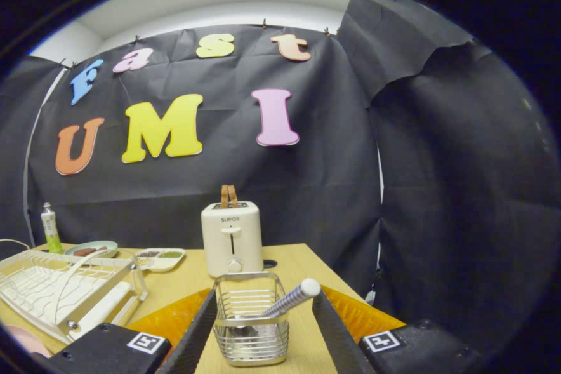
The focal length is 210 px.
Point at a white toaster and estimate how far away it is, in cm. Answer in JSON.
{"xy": [230, 224], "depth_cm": 37.5}
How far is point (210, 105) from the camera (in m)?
0.699
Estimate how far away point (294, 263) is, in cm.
47.2
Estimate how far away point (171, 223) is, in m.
0.688
